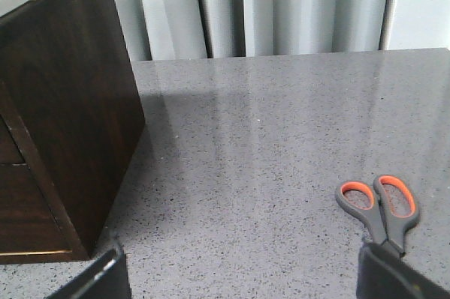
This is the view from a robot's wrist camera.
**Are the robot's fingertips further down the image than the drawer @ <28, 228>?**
Yes.

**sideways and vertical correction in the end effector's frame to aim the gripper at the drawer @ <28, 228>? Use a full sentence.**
To line the gripper up with the drawer @ <28, 228> in its own frame, it should move 180mm left and 85mm down.

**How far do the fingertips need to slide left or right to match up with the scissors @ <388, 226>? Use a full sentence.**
The side-to-side move that centers the gripper on the scissors @ <388, 226> is 136mm right.

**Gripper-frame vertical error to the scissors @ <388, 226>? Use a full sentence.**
The TCP, moving up or down in the end effector's frame to center on the scissors @ <388, 226>, needs to go 97mm down.

